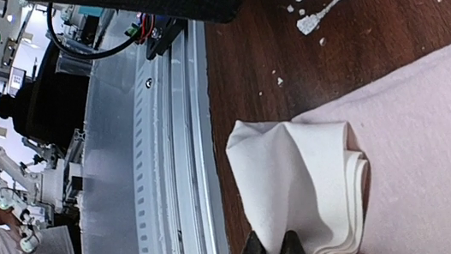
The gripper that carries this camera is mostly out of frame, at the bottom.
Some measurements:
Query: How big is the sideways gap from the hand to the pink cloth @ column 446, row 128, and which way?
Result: From here, 5.2 centimetres to the right.
